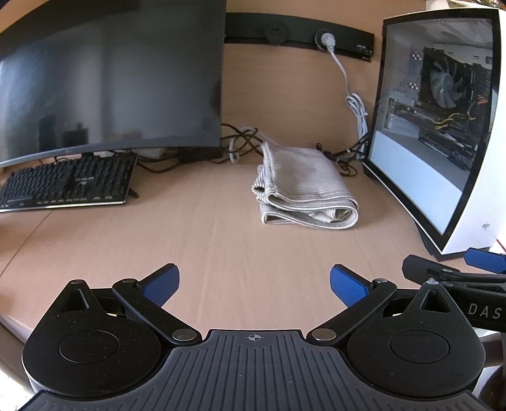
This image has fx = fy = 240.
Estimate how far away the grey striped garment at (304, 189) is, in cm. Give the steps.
Real size ≈ 16.6 cm
Endpoints: (256, 179), (356, 201)
Size in the image = sqrt((356 - 256)^2 + (201 - 179)^2) = 102 px
Distance from the camera = focal length * real size / size in the image = 240 * 16.6 / 102 = 39.1 cm
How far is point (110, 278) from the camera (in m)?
0.251
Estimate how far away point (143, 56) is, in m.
0.318
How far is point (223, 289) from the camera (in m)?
0.260
